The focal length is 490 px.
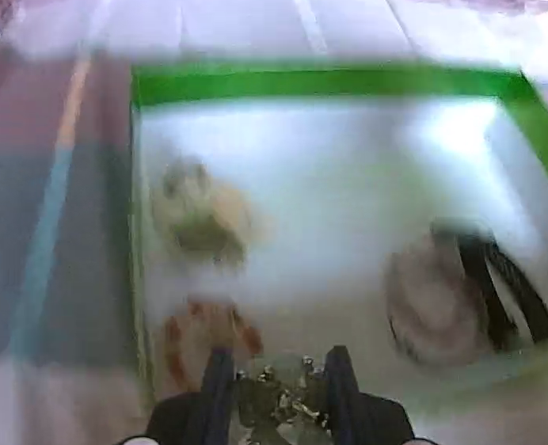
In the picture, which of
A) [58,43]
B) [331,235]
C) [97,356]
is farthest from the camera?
[58,43]

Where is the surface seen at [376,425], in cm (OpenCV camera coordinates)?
(2.0, 4.0, 8.9)

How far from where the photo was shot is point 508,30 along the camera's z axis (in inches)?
19.86

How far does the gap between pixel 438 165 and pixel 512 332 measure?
13.8cm

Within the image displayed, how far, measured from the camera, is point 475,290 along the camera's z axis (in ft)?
0.941

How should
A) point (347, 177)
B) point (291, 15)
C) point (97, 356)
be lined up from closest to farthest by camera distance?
point (97, 356) < point (347, 177) < point (291, 15)

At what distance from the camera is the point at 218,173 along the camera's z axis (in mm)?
321

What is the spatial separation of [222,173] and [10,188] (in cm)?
14.8

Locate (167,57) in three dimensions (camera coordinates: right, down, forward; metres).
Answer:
(-0.091, -0.142, 0.397)

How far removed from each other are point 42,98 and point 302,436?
34.0cm

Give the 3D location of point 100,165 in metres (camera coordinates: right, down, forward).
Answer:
(-0.119, -0.039, 0.317)

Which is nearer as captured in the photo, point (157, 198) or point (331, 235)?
point (157, 198)

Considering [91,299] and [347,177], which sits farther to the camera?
[347,177]

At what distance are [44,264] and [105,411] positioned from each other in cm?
9.8

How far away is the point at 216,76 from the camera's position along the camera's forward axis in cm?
28.2

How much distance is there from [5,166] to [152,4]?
9.34 inches

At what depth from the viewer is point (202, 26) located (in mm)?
430

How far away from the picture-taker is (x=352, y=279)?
286 millimetres

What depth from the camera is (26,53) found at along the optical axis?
1.246 ft

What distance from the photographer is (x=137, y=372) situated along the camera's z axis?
0.239 m

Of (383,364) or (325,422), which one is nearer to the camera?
(325,422)

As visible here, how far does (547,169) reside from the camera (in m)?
0.306

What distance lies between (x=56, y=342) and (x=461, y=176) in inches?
11.65
